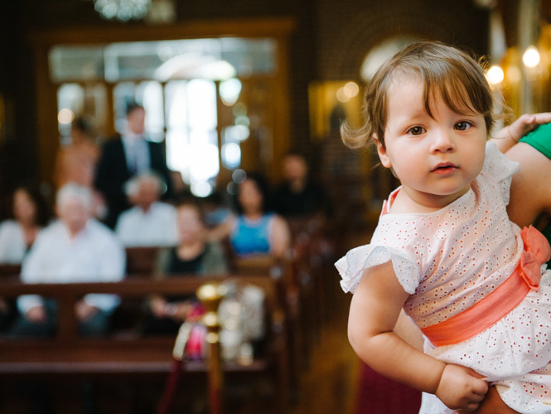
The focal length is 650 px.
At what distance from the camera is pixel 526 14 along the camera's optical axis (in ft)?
31.2

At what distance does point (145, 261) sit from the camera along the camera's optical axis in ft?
16.9

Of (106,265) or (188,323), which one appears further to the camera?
(106,265)

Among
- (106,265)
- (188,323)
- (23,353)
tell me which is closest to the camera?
(188,323)

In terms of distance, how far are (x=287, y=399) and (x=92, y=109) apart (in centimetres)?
984

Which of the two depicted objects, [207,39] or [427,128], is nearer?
[427,128]

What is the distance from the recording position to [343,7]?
42.7 ft

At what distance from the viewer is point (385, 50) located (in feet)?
50.1

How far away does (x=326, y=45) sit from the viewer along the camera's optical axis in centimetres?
1308

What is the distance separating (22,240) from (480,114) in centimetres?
533

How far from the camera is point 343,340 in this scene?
19.7 ft

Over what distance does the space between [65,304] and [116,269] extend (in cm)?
93

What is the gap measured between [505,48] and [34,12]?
925cm

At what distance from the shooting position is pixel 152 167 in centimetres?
695

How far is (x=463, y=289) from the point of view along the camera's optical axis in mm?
1069

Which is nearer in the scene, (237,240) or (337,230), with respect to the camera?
(237,240)

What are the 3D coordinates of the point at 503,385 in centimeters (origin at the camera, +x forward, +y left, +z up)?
(105, -37, -29)

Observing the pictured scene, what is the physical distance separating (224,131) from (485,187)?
38.5 ft

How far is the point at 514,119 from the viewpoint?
1.40m

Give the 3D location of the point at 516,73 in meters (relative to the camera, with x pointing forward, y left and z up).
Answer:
(9.73, -3.62, 2.00)

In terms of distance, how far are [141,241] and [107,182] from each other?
1002 millimetres

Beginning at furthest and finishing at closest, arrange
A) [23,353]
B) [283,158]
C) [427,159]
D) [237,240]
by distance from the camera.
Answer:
1. [283,158]
2. [237,240]
3. [23,353]
4. [427,159]

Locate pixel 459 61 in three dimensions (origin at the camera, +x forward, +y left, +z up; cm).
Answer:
(106, -30, 24)
